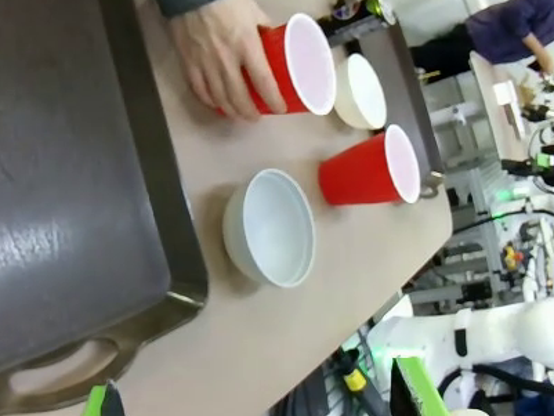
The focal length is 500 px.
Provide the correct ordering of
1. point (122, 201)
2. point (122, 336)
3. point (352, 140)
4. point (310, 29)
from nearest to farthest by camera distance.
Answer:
point (122, 336) → point (122, 201) → point (310, 29) → point (352, 140)

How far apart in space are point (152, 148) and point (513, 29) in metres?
2.381

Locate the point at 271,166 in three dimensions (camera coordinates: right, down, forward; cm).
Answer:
(-0.6, -4.6, 55.9)

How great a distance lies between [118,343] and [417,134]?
83.1 centimetres

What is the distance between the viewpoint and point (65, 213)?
1.093ft

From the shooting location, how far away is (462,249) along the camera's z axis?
273.8 centimetres

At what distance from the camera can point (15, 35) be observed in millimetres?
317

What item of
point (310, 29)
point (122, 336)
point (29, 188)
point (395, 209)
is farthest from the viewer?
point (395, 209)

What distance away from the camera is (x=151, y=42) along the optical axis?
438 millimetres

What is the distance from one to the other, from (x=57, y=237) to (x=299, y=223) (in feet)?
0.855

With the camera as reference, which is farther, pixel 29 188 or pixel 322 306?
pixel 322 306

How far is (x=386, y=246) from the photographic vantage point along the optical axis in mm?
776

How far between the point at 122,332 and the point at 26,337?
76 millimetres

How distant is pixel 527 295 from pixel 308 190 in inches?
86.21

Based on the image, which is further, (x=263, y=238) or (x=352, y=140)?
(x=352, y=140)

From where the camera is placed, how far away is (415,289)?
2.776 metres

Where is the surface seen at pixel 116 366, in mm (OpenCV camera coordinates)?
(-108, 110, 319)

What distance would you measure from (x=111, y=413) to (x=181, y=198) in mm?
298

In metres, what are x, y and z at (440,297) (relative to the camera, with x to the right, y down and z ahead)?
(0.904, 0.496, 2.650)

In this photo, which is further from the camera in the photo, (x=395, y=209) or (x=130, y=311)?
(x=395, y=209)

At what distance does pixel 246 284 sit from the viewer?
0.484 m

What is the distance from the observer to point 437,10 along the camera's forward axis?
2.957 meters

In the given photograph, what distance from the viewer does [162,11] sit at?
0.412 metres
